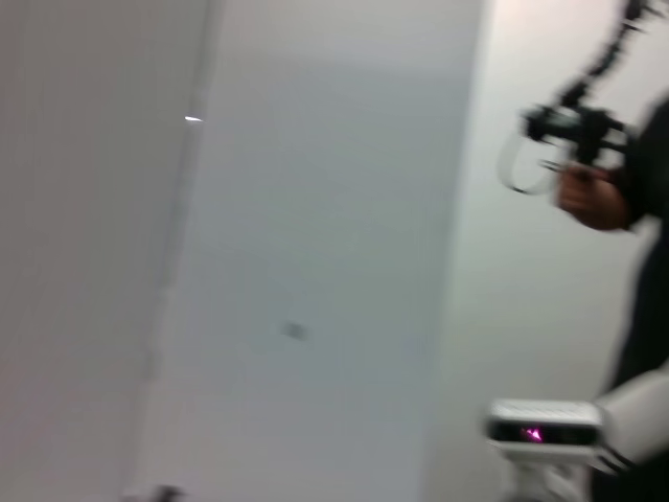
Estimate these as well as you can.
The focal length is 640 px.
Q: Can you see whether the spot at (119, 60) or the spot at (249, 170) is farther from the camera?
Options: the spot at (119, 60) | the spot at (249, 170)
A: the spot at (249, 170)
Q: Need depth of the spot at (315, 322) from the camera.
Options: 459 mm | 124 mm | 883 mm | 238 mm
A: 883 mm
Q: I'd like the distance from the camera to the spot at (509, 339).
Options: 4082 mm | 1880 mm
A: 1880 mm
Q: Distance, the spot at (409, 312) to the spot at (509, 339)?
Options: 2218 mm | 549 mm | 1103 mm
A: 1103 mm
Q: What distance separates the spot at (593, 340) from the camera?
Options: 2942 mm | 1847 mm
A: 1847 mm
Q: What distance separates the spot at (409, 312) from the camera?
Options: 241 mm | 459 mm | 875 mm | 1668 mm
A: 875 mm
